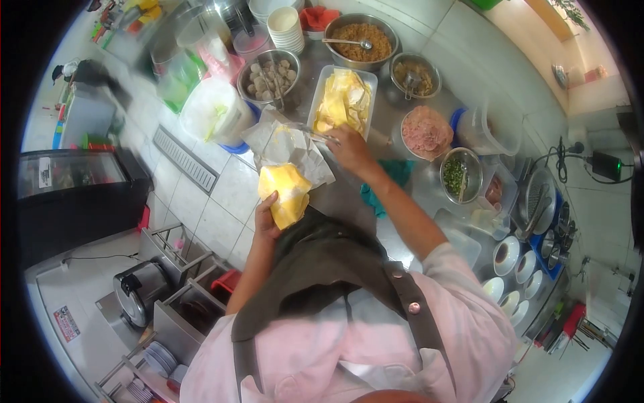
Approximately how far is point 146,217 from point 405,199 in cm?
253.5

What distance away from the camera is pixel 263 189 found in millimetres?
469

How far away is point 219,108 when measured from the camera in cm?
48.4

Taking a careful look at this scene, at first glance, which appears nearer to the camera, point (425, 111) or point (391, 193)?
point (391, 193)

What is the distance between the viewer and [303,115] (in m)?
0.58

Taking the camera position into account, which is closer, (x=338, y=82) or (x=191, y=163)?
(x=338, y=82)

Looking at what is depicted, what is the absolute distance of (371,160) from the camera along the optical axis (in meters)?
0.44

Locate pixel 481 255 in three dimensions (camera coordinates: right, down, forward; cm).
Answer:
(56.3, 19.7, 62.1)

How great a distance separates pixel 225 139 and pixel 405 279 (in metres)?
0.52

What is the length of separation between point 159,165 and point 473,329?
2488 mm

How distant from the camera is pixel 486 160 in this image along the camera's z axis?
58.1 centimetres

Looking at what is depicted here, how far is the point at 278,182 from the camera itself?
44.5 centimetres

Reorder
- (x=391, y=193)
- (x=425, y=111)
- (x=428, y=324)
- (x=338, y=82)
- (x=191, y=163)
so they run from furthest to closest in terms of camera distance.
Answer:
1. (x=191, y=163)
2. (x=338, y=82)
3. (x=425, y=111)
4. (x=391, y=193)
5. (x=428, y=324)

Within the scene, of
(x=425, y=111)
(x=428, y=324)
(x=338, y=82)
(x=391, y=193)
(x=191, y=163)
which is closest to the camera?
(x=428, y=324)

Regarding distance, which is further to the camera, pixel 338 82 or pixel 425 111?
pixel 338 82

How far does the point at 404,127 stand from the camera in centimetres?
52.5

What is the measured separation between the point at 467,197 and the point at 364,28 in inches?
25.74

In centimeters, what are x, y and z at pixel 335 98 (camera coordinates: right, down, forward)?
(0.4, -28.4, 50.4)

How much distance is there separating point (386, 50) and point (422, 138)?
0.30 metres

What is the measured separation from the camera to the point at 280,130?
0.59m

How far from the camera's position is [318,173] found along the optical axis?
579 mm

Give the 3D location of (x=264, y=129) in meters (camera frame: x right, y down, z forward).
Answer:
(-0.210, -0.226, 0.578)

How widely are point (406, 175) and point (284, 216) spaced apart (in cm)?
37.6
